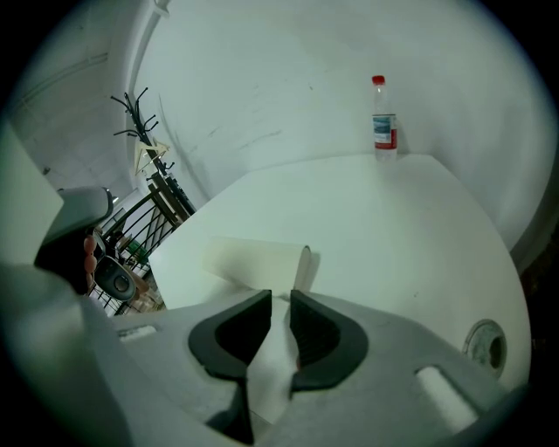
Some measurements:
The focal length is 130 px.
Q: What's the distance to the surface at (350,142) from the camera position (centimetres)?
A: roughly 39.9 cm
Q: The surface at (175,140) — depth (centimetres)?
A: roughly 85.2 cm
Q: Compared with the surface at (391,146), is the surface at (310,161) closer to the camera? (yes/no)
A: no
Q: What is the true 3D distance from the surface at (260,113) to the surface at (379,223) (centimetres)?
A: roughly 60.3 cm
